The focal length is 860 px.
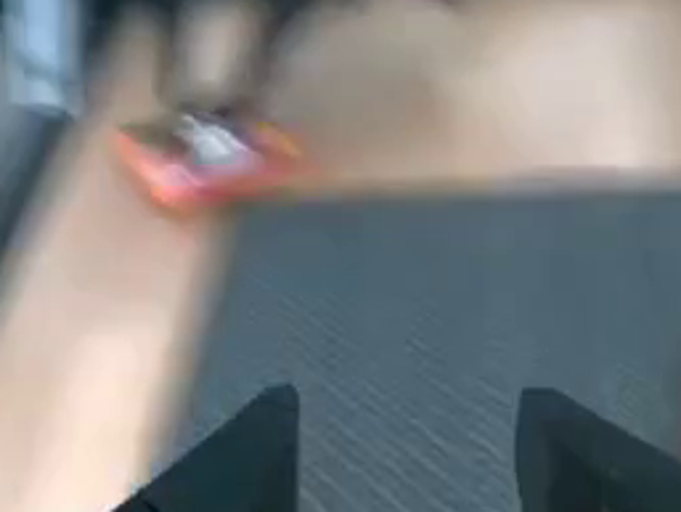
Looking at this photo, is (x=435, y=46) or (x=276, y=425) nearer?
(x=276, y=425)

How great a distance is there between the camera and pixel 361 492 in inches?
9.62

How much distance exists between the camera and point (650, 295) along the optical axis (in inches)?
11.37

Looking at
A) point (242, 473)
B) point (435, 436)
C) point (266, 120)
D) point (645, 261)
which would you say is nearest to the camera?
point (242, 473)

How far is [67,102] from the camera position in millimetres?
430

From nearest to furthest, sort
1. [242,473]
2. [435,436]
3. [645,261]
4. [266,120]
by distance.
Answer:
[242,473], [435,436], [645,261], [266,120]

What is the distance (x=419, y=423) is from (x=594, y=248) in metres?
0.098

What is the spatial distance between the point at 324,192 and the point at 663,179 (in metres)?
0.131

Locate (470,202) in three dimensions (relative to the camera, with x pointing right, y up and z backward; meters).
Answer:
(0.050, 0.020, -0.338)

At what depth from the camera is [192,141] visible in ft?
1.267

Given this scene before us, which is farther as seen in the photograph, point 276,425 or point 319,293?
point 319,293

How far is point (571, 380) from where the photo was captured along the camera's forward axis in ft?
0.872

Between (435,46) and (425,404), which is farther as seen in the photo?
(435,46)

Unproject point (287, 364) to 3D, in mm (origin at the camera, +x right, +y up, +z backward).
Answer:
(-18, -36, -286)

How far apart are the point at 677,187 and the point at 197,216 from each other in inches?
7.36

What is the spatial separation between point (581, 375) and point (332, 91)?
0.202 m

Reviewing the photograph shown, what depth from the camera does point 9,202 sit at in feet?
1.240

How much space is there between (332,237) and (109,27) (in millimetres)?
227

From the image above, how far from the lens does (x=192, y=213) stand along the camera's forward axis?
0.357 meters

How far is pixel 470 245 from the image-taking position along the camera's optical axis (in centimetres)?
31.9

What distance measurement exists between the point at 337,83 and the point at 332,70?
0.015 metres

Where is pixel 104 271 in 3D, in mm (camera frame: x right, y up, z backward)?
(-93, -6, -337)

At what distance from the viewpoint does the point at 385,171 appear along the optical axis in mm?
361
